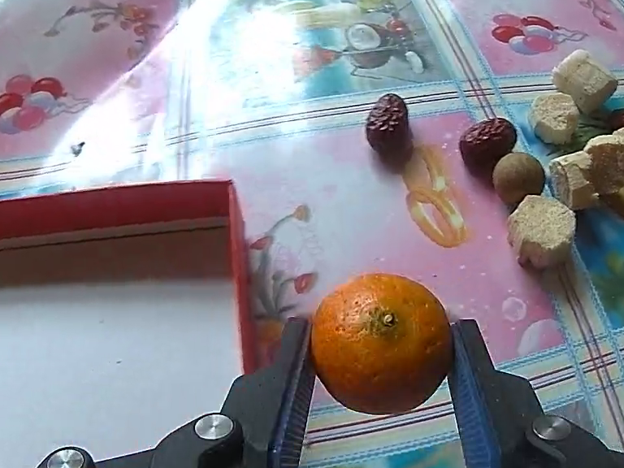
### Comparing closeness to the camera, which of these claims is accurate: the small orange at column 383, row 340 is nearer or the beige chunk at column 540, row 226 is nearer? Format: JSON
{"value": "the small orange is nearer"}

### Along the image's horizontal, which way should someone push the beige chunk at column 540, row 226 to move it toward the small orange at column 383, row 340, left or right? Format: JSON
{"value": "left"}

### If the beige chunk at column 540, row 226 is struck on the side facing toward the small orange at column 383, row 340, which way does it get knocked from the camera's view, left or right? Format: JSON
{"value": "right"}

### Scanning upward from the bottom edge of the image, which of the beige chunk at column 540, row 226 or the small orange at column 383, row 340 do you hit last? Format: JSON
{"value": "the beige chunk"}

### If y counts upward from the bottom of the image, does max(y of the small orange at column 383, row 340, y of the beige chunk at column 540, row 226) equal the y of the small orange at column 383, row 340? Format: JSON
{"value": "no"}

